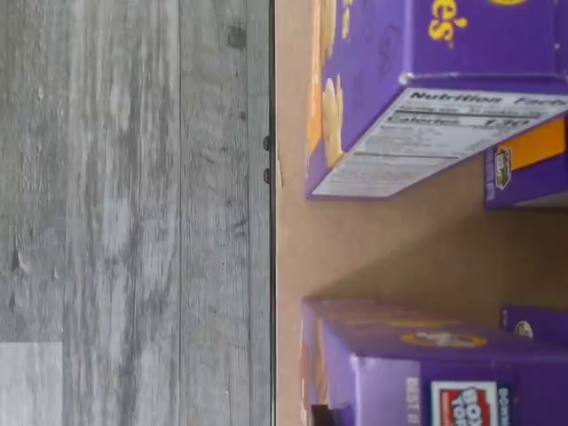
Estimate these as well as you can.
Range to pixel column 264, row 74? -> Looking through the camera, pixel column 264, row 74 is about 0.38 metres away.
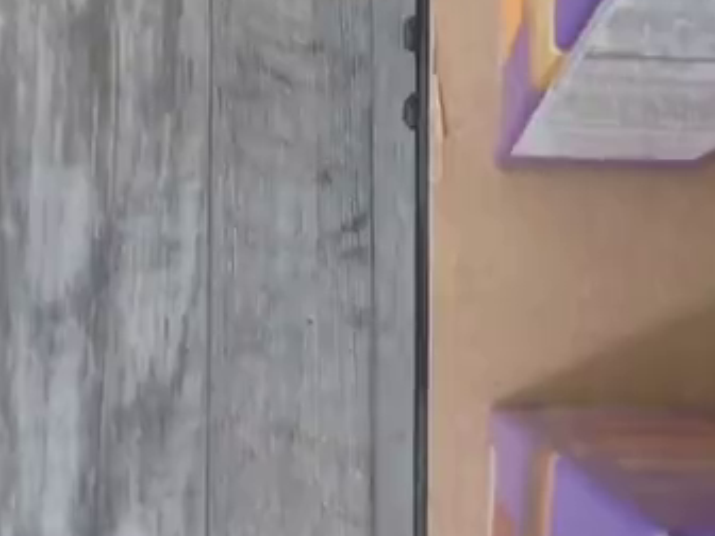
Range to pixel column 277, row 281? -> Looking through the camera, pixel column 277, row 281 is about 0.37 metres away.
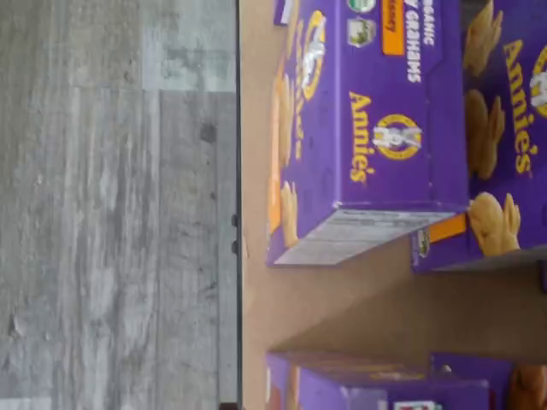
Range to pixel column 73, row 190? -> Looking through the camera, pixel column 73, row 190 is about 0.42 metres away.
